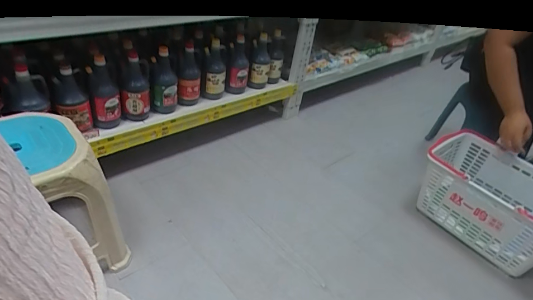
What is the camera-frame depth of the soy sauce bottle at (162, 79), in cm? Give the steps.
Edges: (164, 44), (164, 113)
Real size across the view ≈ 21.7 cm
Apparent size = 113 - 44 = 69 px
Focal length ≈ 350 px
Depth = focal length × real size / apparent size = 350 × 21.7 / 69 = 110.1 cm
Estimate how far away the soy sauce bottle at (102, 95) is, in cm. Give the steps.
Edges: (99, 53), (109, 129)
Real size across the view ≈ 22.3 cm
Apparent size = √((109 - 99)² + (129 - 53)²) = 77 px
Depth = focal length × real size / apparent size = 350 × 22.3 / 77 = 101.4 cm
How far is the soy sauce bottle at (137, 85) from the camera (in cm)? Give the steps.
Edges: (133, 48), (136, 121)
Real size across the view ≈ 22.5 cm
Apparent size = √((136 - 133)² + (121 - 48)²) = 73 px
Depth = focal length × real size / apparent size = 350 × 22.5 / 73 = 107.9 cm
